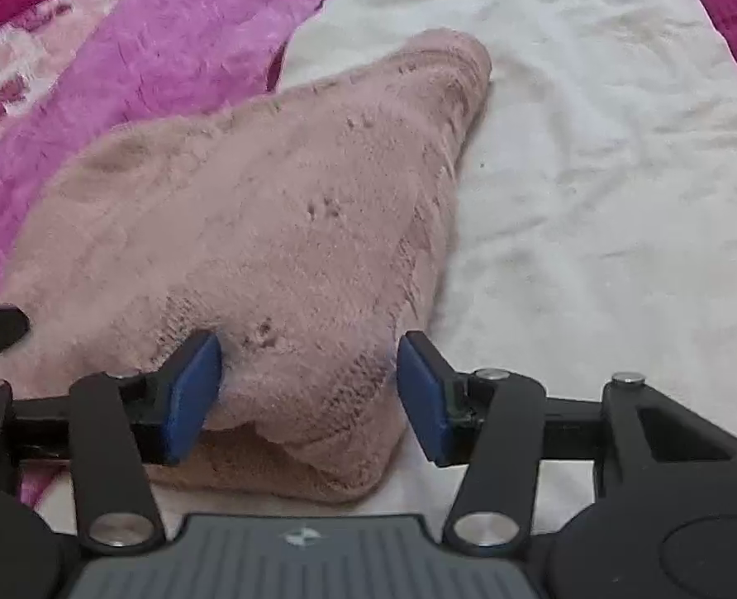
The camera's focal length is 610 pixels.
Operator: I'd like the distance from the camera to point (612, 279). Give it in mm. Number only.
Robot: 203
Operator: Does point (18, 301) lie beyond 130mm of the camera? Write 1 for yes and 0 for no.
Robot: 1
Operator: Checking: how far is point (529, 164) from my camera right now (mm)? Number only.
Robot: 259
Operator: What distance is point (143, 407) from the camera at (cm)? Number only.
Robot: 9.5
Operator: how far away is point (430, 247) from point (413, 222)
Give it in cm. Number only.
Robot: 1.0
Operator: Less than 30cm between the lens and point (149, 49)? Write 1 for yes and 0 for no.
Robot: 0
